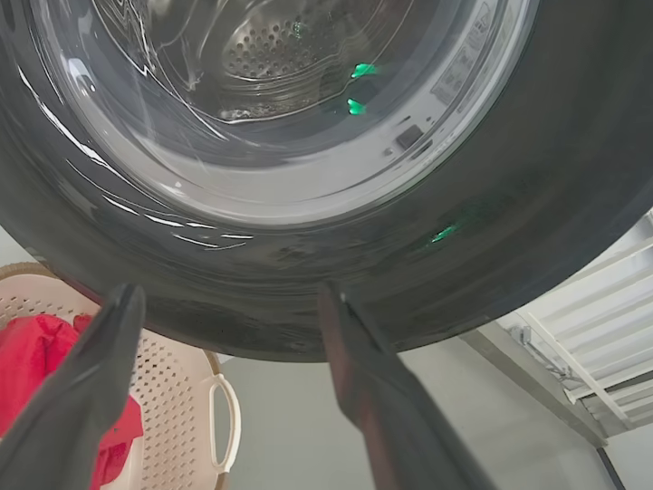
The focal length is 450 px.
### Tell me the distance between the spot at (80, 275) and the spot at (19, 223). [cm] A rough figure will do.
Estimated: 6 cm.

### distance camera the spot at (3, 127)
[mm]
293 mm.

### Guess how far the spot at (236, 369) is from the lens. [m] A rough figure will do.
I'd estimate 0.76 m.

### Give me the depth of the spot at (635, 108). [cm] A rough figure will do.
27 cm, roughly.

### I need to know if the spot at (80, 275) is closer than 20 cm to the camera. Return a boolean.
false

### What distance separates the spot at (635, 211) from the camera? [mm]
The spot at (635, 211) sits about 275 mm away.

